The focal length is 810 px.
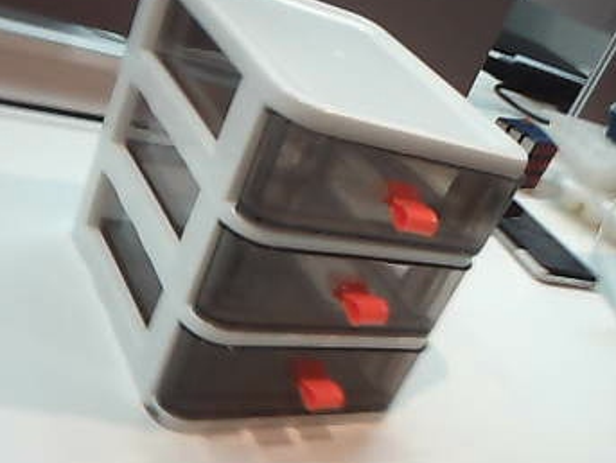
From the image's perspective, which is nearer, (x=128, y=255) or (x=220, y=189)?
(x=220, y=189)

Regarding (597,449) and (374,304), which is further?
(597,449)

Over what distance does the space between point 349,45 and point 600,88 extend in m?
0.69

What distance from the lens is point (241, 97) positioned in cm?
32.1

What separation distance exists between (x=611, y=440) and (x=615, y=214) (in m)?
0.41

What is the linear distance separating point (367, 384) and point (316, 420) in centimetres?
3.1

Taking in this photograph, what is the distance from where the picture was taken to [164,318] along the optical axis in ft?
1.17

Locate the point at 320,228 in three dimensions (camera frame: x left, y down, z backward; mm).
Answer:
(-5, -1, -332)

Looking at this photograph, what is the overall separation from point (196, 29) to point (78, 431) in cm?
18.4

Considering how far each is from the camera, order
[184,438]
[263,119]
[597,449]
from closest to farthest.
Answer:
1. [263,119]
2. [184,438]
3. [597,449]

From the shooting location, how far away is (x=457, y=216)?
361 millimetres

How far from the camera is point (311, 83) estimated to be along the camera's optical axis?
0.33m

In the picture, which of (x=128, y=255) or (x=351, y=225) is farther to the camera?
(x=128, y=255)

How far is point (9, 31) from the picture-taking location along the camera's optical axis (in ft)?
2.04

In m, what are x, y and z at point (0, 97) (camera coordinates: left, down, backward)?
(0.208, -0.090, -0.598)

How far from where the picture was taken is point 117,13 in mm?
697

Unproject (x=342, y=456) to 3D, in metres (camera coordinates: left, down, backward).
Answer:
(-0.016, 0.109, -0.387)

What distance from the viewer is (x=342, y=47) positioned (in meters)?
0.41

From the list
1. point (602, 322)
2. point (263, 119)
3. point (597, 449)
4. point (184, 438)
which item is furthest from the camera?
point (602, 322)

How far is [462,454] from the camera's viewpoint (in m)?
0.42

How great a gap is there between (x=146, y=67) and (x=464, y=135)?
0.16 metres

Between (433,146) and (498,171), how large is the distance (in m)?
0.04

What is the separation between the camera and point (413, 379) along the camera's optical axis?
1.553 ft
